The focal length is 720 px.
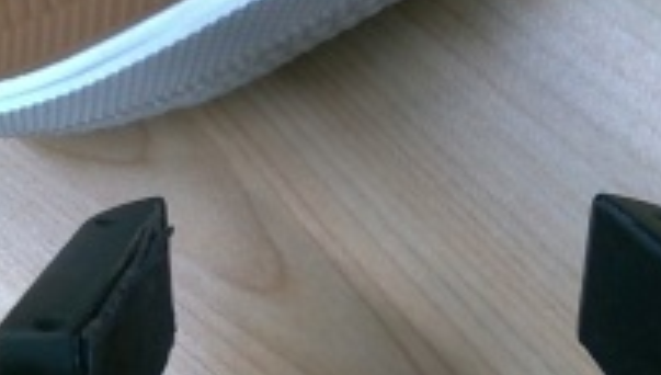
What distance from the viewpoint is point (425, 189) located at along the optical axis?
0.136 metres

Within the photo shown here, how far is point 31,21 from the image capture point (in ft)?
0.319

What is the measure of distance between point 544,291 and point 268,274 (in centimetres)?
5.1

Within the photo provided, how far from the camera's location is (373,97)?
0.139 m

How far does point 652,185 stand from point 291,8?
0.082 metres

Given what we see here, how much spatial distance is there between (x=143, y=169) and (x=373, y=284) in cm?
4.9

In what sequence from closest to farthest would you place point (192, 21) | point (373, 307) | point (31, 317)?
point (31, 317) → point (192, 21) → point (373, 307)

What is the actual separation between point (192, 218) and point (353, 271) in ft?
0.106

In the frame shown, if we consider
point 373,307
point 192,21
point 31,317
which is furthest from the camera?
point 373,307

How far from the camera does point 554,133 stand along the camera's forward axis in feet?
0.448

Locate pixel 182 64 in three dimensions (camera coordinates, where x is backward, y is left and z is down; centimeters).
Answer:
(-9.4, 2.0, -1.6)

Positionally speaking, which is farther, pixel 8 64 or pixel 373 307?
pixel 373 307

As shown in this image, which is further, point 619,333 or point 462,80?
point 462,80

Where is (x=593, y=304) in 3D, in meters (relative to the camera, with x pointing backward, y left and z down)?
(-0.096, -0.035, 0.016)

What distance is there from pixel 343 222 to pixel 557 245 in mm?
40

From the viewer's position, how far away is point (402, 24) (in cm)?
14.1

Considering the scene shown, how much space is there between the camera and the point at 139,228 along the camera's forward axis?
0.088m

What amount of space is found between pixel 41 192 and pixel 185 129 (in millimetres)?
31

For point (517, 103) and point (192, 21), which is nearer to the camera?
point (192, 21)

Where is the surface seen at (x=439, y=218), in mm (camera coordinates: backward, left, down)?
(-135, -20, 6)

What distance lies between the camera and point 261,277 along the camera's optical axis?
0.134 meters

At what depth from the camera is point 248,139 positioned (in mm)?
138

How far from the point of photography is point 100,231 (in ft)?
0.287
